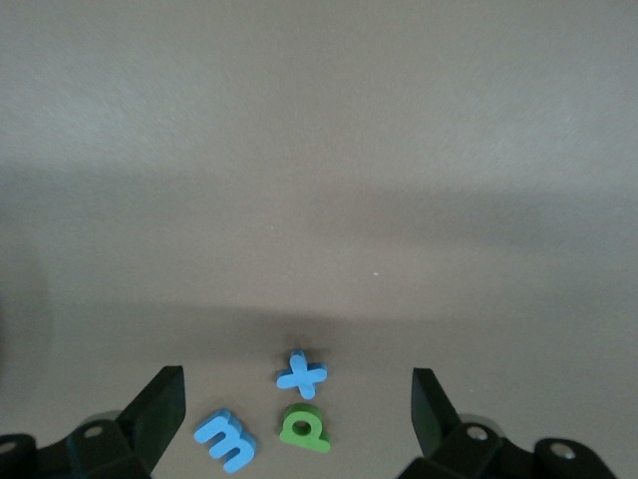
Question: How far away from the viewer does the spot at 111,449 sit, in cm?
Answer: around 9.6 centimetres

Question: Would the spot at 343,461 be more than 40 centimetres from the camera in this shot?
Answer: no

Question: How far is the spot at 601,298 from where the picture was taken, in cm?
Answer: around 22.8 centimetres

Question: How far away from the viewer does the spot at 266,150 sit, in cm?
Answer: around 20.8 centimetres

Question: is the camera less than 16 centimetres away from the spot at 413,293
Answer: no

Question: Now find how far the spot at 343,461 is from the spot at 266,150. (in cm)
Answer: around 19.9 centimetres

